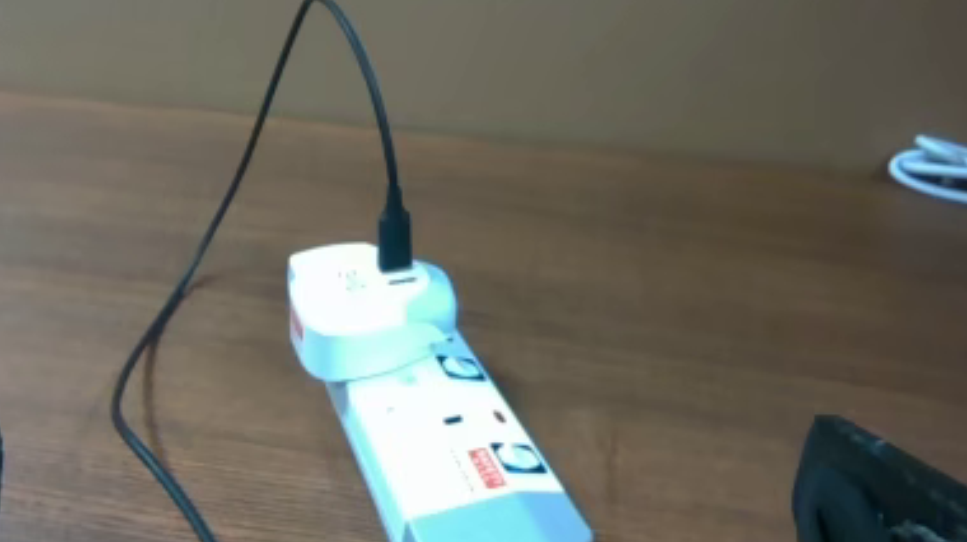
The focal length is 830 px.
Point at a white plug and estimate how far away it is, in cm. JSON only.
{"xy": [370, 319], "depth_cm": 34.0}
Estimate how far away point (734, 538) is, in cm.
31.5
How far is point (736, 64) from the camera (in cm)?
60.6
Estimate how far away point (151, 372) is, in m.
0.38
